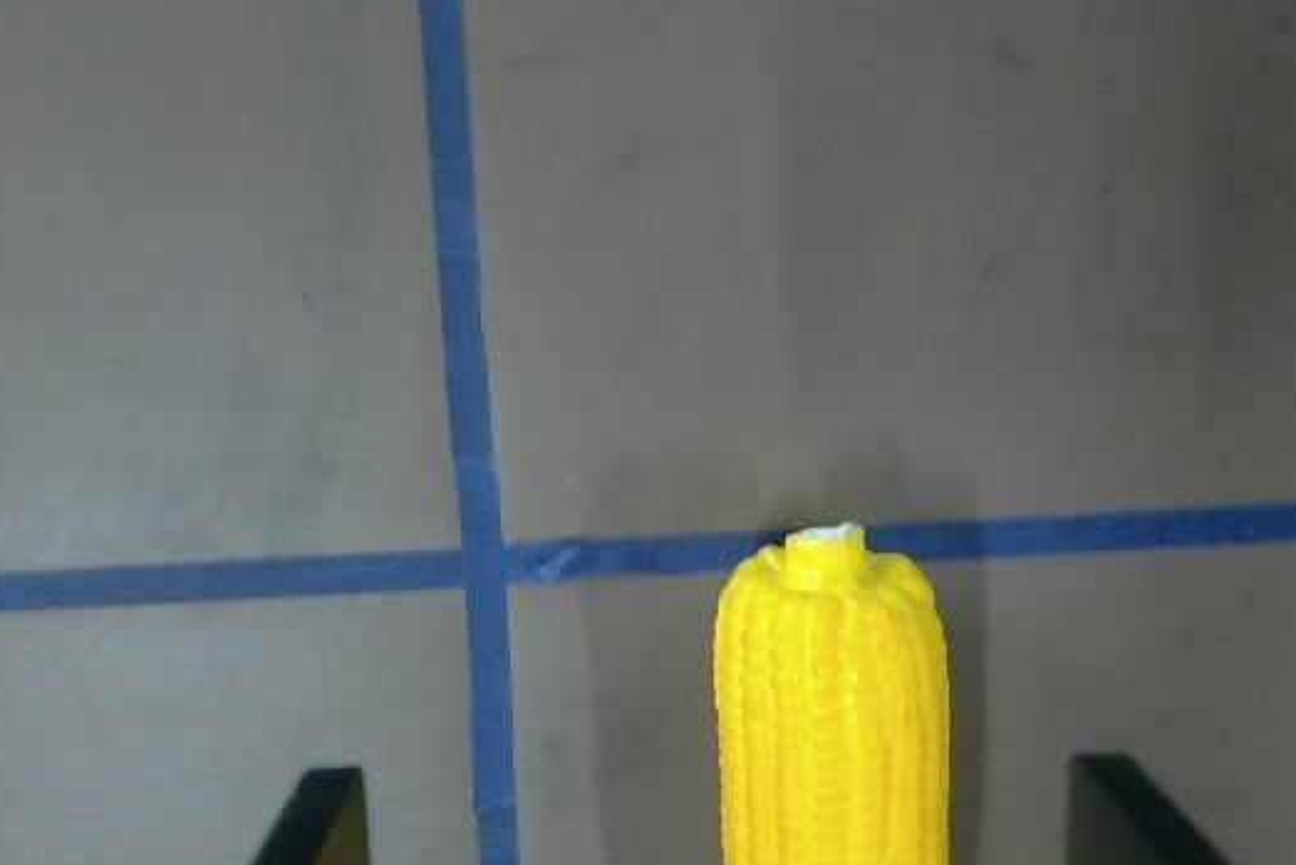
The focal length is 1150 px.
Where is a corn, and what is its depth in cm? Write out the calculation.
Location: (831, 680)
Endpoints: (719, 746), (947, 746)
Apparent size = 947 - 719 = 228 px
True size ~ 4.9 cm
Distance = focal length * true size / apparent size = 1150 * 4.9 / 228 = 24.7 cm
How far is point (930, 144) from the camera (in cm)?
26.5
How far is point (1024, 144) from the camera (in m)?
0.265
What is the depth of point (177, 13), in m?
0.260
